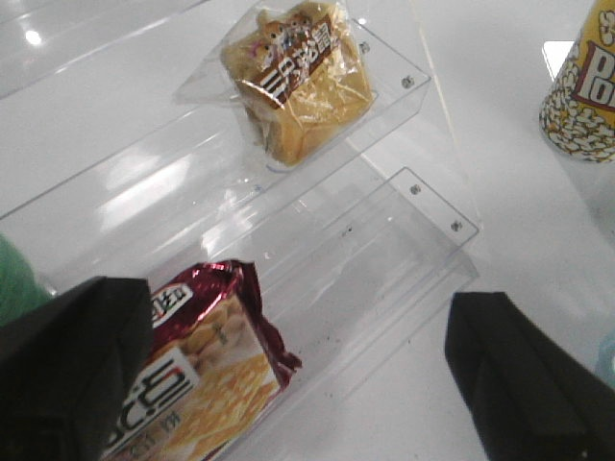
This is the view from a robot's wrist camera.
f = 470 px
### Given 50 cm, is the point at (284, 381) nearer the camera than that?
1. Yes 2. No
1.

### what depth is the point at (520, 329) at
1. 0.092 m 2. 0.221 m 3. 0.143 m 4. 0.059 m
1.

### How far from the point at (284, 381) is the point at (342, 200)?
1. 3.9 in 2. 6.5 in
2.

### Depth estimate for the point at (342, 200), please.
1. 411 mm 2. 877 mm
1.

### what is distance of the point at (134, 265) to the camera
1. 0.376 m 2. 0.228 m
1.

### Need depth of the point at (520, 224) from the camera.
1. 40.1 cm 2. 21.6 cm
1.

